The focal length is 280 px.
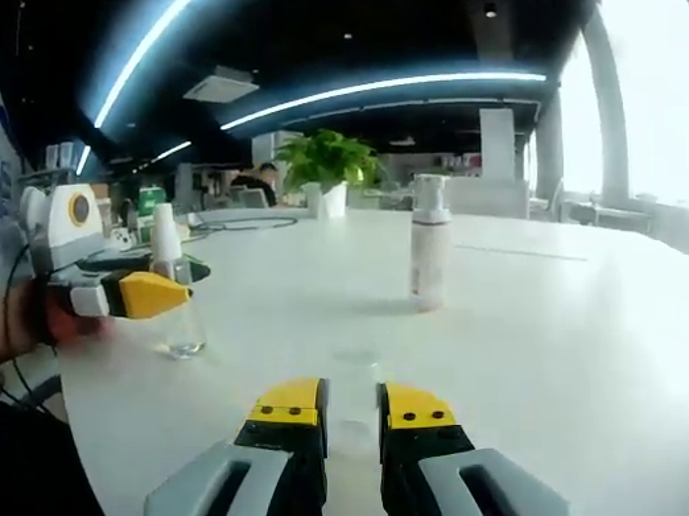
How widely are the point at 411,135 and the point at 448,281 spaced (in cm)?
535.0

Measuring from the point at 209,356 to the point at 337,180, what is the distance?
0.79m

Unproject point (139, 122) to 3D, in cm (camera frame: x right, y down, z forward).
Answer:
(-370.9, -234.8, 354.1)

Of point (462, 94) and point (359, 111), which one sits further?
point (359, 111)

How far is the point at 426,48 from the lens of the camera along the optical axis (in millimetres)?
2576

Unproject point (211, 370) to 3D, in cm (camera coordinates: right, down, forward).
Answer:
(-9.2, 7.7, 16.6)

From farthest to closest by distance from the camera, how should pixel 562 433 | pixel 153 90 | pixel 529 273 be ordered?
pixel 153 90 > pixel 529 273 > pixel 562 433

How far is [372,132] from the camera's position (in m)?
5.02

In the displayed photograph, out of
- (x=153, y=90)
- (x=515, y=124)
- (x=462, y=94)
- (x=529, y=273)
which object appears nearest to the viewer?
(x=529, y=273)

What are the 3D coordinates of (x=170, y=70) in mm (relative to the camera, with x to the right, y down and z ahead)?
(-2329, -2395, 2511)

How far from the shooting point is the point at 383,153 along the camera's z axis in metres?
5.13

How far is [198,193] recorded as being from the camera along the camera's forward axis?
496.4cm

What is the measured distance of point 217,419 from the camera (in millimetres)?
122

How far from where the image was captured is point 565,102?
2.39 m

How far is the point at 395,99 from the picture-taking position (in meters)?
4.18

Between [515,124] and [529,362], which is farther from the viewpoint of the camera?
[515,124]

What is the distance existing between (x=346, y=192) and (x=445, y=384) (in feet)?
3.03

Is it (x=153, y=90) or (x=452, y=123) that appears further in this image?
(x=452, y=123)

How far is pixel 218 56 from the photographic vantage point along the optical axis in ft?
8.27

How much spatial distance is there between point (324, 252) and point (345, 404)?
36.0cm

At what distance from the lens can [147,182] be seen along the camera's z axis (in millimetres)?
4667

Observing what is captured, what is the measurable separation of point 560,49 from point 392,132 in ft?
11.54

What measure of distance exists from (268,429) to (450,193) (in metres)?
1.27
